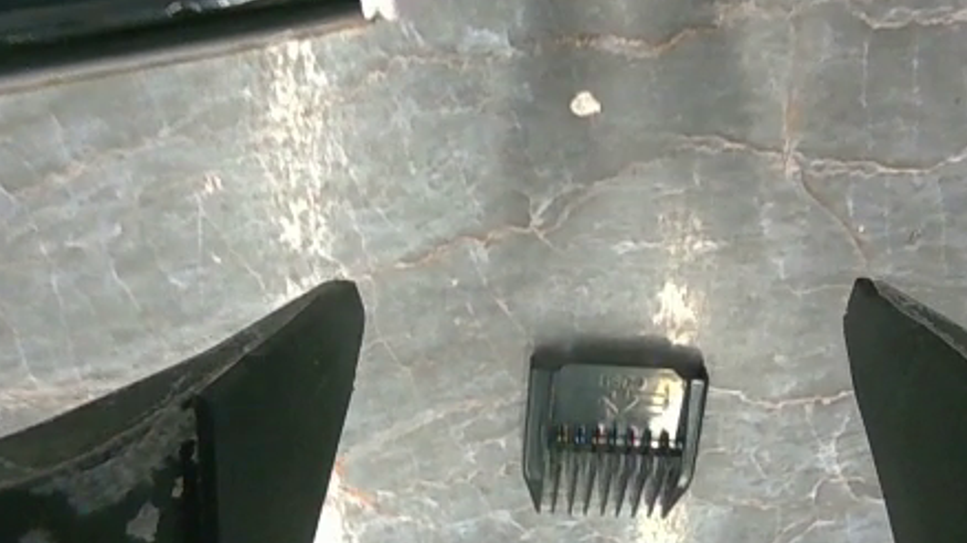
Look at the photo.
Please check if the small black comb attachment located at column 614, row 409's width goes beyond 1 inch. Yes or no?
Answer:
yes
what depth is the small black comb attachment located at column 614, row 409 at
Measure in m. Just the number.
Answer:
0.236
